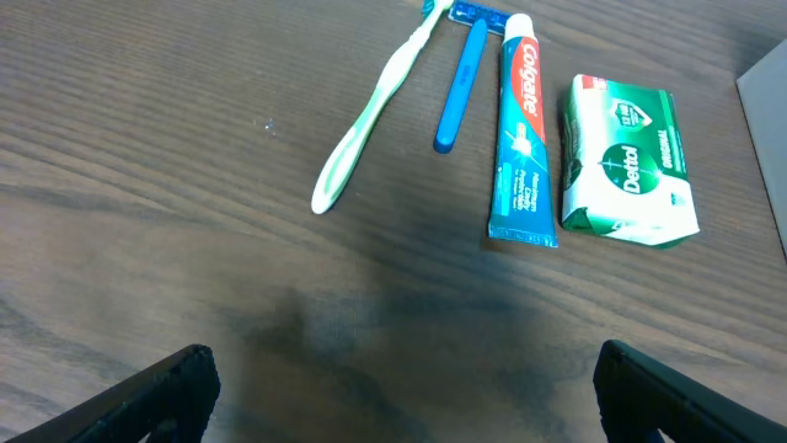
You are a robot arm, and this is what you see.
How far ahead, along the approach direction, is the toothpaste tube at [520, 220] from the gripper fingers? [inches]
3.9 inches

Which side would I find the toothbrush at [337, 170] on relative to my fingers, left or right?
left

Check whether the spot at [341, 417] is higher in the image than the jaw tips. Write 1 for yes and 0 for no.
0

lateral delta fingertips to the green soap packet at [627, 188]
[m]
right: 0.107 metres

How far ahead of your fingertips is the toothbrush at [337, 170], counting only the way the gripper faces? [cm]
11.1 centimetres

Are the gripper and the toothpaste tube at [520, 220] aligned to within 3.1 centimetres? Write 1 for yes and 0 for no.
0

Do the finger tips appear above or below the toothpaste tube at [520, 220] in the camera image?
below

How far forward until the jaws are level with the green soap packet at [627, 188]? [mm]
100 millimetres

